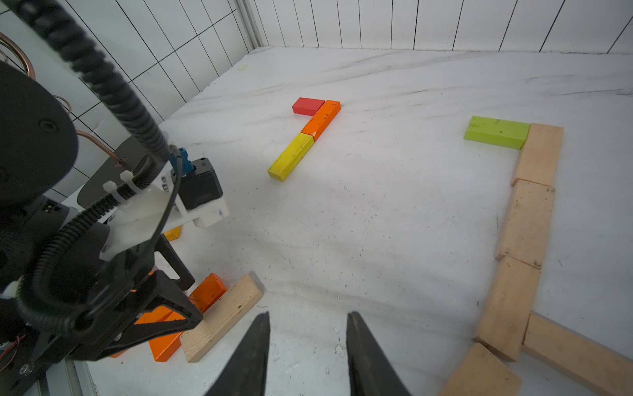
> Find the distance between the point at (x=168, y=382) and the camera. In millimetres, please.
Roughly 225 mm.
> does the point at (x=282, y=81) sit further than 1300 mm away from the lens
No.
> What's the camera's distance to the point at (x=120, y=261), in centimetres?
Roughly 15.2 cm.
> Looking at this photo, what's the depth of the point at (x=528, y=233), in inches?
Roughly 8.0 in.
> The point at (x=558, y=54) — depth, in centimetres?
Roughly 34.0 cm.
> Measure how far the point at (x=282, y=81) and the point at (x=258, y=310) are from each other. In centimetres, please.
Roughly 48.2 cm.
